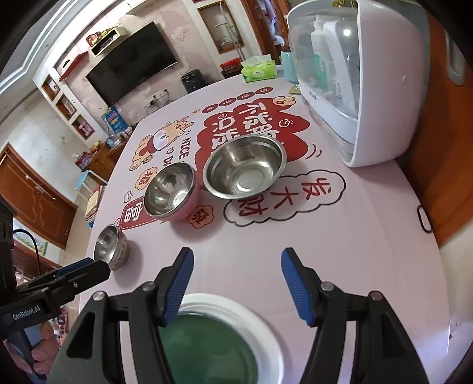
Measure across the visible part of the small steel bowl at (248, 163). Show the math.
Actual size ≈ 15.1 cm
Edges: (203, 180), (285, 153)
Apparent size = √((285 − 203)² + (180 − 153)²) = 86 px
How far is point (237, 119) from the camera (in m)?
0.483
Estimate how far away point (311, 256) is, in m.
0.237
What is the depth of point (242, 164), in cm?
36.0
